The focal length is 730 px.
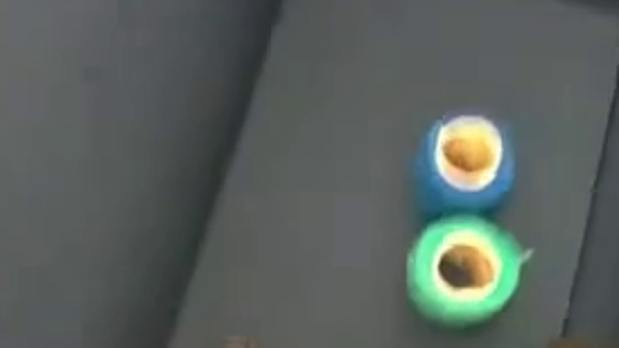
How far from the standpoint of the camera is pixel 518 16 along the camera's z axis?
0.421 m

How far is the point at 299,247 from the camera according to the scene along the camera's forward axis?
38.5 centimetres

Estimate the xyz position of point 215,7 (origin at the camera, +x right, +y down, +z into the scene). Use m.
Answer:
(-0.041, -0.073, 0.335)

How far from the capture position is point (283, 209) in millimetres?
391

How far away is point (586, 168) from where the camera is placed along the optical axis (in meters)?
0.396

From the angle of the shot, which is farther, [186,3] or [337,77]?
[337,77]

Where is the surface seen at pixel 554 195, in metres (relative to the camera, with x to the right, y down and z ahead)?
(0.133, 0.012, 0.392)

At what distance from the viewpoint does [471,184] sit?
342mm

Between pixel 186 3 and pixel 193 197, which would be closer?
pixel 186 3

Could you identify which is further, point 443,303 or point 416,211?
point 416,211

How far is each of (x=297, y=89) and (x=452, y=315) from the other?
15.6 cm

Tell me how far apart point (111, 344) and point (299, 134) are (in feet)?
0.510

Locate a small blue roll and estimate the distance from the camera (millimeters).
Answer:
(466, 157), 355 millimeters

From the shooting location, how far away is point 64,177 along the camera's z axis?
24.9 cm

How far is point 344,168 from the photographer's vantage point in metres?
0.398

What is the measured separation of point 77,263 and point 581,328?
0.241 meters

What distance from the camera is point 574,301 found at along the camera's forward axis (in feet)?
1.220

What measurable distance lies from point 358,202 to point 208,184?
7.9cm

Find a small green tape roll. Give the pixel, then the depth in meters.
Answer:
[461,270], 0.343 meters
